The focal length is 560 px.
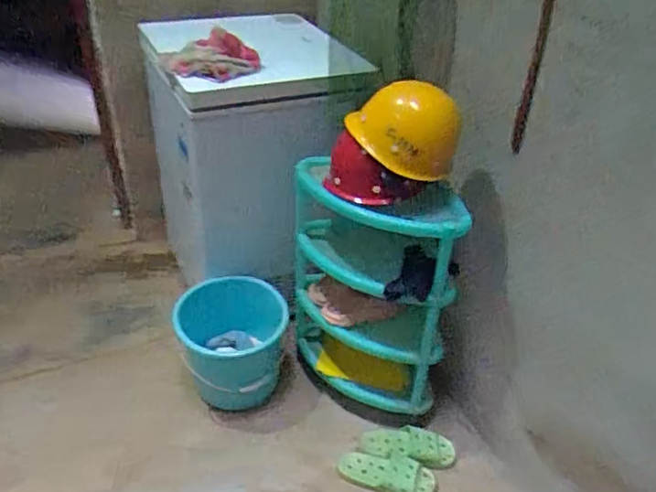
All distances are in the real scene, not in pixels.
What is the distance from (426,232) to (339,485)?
2.254ft

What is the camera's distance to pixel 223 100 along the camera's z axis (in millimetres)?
1277

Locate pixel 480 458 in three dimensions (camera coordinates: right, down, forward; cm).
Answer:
(38.2, 53.2, 140.3)

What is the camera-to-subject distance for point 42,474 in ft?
4.837

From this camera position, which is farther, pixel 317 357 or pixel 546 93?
pixel 317 357

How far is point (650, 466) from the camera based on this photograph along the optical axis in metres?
1.211

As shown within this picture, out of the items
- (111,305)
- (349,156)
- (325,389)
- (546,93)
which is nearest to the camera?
(546,93)

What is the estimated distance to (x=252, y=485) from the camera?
1413mm

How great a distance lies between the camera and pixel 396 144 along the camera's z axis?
1104 millimetres

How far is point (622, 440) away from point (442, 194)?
68.7cm

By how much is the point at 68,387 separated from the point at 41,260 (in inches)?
26.78

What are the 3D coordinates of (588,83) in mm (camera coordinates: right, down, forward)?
(497, -310, 1069)

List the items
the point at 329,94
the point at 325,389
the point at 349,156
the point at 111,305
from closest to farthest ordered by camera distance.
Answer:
1. the point at 349,156
2. the point at 329,94
3. the point at 325,389
4. the point at 111,305

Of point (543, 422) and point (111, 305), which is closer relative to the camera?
point (543, 422)

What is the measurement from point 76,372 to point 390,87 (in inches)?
49.15

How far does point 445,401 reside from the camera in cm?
146.6

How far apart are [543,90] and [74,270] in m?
1.715

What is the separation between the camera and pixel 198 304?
1.559 m

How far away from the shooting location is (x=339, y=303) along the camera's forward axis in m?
1.398

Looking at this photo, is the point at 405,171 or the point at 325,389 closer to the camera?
the point at 405,171

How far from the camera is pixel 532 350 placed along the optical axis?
136.3 centimetres

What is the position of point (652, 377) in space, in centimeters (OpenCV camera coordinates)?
(71.4, 28.8, 123.2)

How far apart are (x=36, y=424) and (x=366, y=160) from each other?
3.927 ft
